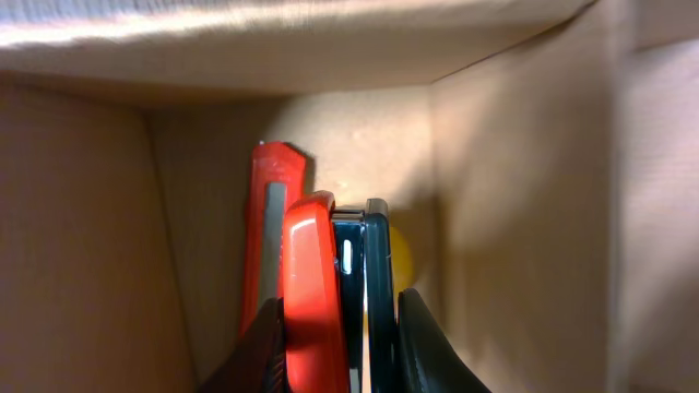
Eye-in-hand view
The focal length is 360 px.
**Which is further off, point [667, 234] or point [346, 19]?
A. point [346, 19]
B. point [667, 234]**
B.

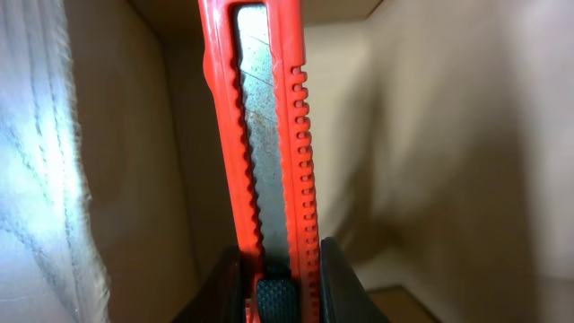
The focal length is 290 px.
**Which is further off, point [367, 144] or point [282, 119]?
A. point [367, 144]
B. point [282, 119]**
A.

